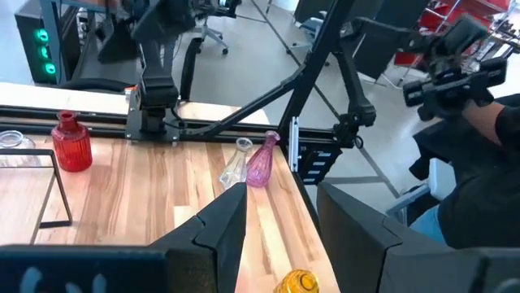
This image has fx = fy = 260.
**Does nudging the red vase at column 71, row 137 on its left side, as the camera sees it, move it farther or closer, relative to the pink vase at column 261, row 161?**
Closer

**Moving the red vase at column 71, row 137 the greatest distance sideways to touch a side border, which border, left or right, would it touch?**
Right

